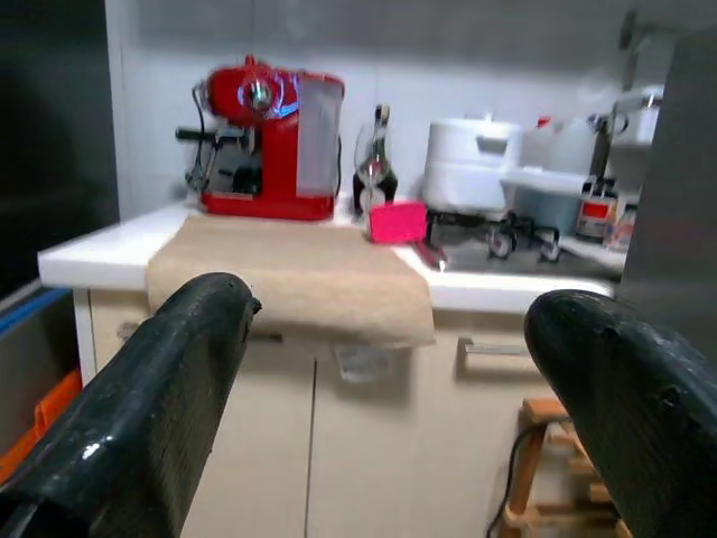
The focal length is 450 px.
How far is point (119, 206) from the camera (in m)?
1.050
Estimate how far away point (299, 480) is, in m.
0.648
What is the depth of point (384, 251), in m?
0.676
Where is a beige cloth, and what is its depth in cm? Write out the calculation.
Position in the image: (332, 286)
Endpoints: (149, 265), (428, 293)
Apparent size = √((428 - 149)² + (293 - 265)²) = 280 px
Real size ≈ 33.2 cm
Depth = focal length × real size / apparent size = 450 × 33.2 / 280 = 53.4 cm
